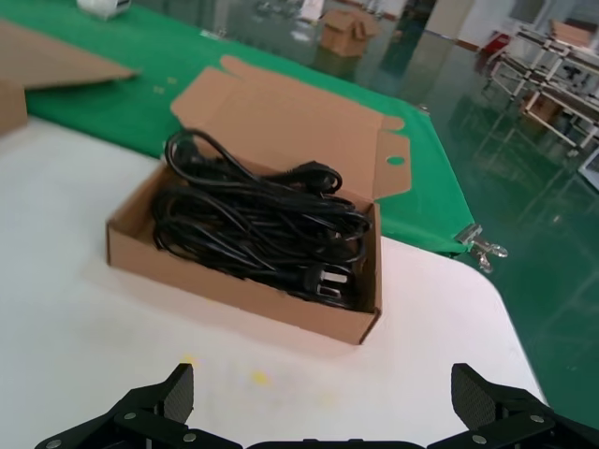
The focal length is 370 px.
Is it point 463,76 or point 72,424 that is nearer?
point 72,424

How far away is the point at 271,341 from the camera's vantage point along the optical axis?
319mm

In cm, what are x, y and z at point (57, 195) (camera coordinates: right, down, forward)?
(-25.1, -3.1, 37.3)

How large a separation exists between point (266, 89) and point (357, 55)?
4.042 meters

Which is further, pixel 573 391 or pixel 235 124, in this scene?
pixel 573 391

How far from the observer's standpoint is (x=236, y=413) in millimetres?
265

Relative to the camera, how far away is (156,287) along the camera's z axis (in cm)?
32.5

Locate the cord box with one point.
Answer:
(234, 285)

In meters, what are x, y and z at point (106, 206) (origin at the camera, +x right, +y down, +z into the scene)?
(-0.205, -0.021, 0.383)

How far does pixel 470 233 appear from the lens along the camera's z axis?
52.3 centimetres

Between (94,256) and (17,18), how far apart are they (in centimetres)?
59.8

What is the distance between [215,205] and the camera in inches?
14.18

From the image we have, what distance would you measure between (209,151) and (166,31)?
562mm

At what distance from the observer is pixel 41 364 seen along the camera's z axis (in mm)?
250

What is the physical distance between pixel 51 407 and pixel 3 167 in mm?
276

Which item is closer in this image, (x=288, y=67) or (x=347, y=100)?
(x=347, y=100)

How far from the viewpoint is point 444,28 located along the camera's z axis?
5.899 meters

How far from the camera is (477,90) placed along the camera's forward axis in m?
4.543
